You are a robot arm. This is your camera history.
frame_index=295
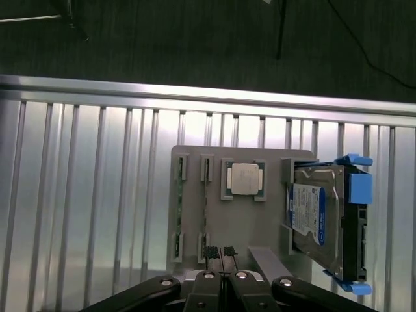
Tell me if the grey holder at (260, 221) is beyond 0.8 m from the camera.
No.
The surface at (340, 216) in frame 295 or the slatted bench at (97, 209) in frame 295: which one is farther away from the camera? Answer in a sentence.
The slatted bench at (97, 209) in frame 295 lies farther out.
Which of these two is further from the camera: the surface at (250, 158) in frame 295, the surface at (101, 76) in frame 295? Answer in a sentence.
The surface at (101, 76) in frame 295 is the farther one.
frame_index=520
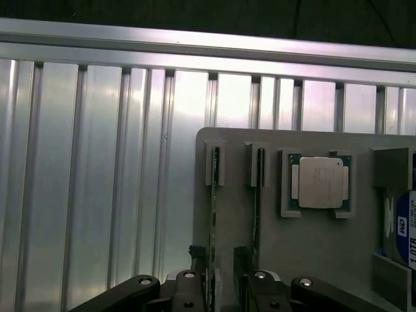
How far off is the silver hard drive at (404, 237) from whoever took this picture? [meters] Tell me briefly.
Roughly 0.200 m from the viewpoint.
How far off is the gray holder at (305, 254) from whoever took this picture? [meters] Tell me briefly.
0.224 m from the camera.
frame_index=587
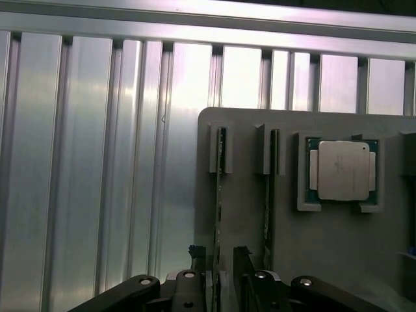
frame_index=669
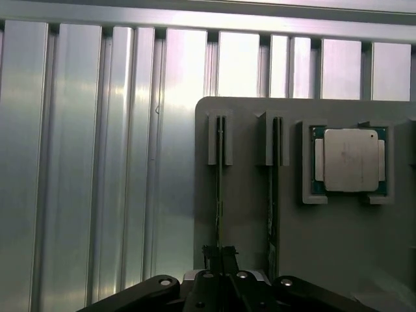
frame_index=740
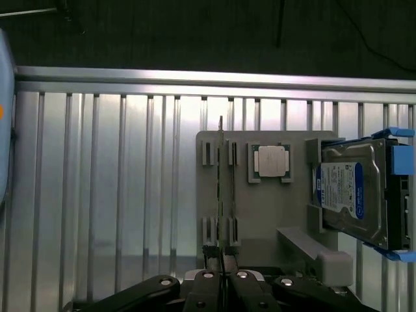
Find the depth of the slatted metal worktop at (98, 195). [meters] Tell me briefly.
0.371 m.
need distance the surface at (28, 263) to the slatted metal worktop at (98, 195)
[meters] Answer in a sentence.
That's roughly 0.137 m.
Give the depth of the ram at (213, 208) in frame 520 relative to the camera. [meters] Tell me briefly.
Roughly 0.210 m from the viewpoint.
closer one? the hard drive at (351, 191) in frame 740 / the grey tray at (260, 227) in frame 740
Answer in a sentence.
The closer one is the hard drive.
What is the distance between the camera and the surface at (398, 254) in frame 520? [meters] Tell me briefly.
0.205 m from the camera.
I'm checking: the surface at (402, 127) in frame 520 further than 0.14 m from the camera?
Yes.
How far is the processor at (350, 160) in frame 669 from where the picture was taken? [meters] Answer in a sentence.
That's 0.171 m.
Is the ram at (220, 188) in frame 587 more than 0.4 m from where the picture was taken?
No.
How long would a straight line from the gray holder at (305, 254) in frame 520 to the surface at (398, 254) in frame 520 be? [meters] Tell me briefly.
Looks like 0.071 m.
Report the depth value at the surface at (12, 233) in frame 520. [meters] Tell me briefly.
Looks like 0.226 m.
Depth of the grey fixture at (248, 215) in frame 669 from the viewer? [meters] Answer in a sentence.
The depth is 0.180 m.
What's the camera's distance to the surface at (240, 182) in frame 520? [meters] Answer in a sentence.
The depth is 0.224 m.
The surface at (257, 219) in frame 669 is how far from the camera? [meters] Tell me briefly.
Depth: 0.180 m.
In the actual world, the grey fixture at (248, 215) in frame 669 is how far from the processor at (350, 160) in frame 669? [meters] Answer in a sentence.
My estimate is 0.079 m.
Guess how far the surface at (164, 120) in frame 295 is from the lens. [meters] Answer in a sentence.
I'd say 0.382 m.
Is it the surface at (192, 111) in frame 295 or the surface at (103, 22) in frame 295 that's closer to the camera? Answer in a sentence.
That would be the surface at (192, 111) in frame 295.
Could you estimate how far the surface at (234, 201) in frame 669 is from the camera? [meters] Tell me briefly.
Estimated at 0.180 m.
